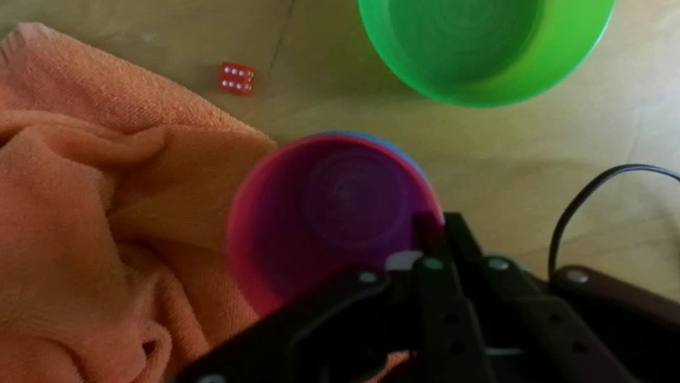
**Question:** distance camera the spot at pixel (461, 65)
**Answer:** 26.4 cm

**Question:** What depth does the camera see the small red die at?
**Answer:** 26.0 cm

